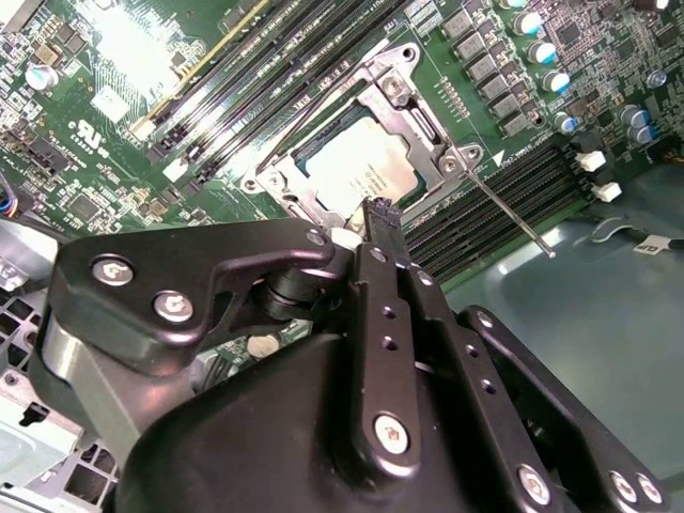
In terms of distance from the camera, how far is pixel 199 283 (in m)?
0.081

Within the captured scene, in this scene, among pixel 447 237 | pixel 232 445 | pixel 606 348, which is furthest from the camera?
pixel 447 237

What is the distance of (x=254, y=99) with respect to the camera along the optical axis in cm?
18.5

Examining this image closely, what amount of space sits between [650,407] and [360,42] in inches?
6.88

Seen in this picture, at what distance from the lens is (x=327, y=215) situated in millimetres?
210

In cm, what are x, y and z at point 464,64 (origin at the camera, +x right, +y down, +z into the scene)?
(5.3, -8.2, 18.1)

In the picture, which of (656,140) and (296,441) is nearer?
(296,441)

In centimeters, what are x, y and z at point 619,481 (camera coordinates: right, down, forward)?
(5.2, 4.3, 7.8)

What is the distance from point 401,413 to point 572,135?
177mm

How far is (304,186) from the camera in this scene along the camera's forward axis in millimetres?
202

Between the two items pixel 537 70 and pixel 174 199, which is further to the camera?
pixel 174 199

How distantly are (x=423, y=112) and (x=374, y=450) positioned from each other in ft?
0.524

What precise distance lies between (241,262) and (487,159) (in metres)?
0.153

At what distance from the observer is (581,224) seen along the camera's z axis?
8.66 inches

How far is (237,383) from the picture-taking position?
72 millimetres

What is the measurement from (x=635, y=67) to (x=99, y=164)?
0.249 metres

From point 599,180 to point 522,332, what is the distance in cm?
7.9

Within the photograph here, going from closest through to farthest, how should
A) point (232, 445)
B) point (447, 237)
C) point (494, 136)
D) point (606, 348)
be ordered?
1. point (232, 445)
2. point (606, 348)
3. point (494, 136)
4. point (447, 237)

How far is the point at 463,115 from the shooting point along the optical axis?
0.193 meters

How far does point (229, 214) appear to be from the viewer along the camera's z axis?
0.217 meters

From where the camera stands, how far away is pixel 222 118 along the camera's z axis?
0.188 meters

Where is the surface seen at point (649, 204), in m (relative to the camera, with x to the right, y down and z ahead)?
(0.147, -0.024, 0.199)

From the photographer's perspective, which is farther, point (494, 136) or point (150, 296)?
point (494, 136)
